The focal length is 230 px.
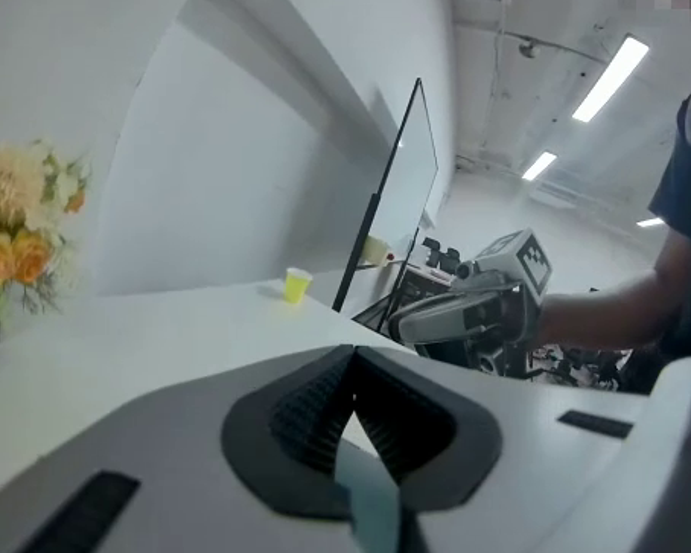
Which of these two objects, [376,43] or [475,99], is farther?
[475,99]

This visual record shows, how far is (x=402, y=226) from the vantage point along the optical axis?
1.411 metres

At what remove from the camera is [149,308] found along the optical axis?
34.9 cm

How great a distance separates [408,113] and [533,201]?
16.377 feet

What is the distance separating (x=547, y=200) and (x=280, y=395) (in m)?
5.854

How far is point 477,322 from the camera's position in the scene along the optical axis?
19.2 centimetres

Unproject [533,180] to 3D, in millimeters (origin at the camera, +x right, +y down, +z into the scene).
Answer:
(3897, -1836, 3628)

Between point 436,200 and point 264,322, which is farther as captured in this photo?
point 436,200

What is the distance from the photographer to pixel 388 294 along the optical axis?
355.6cm

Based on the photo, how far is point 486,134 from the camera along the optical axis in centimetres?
313.5

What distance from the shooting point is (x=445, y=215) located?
4668 mm

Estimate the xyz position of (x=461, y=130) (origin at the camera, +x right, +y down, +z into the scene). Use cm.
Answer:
(202.5, -245.8, 316.5)

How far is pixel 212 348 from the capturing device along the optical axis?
1.134 ft

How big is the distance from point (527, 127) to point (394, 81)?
128.76 inches

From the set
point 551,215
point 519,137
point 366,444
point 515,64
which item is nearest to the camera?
point 366,444

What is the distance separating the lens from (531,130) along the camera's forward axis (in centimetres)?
247.2

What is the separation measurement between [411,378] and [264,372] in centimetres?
5.6

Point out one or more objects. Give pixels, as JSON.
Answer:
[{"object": "grey cover", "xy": [370, 506]}]
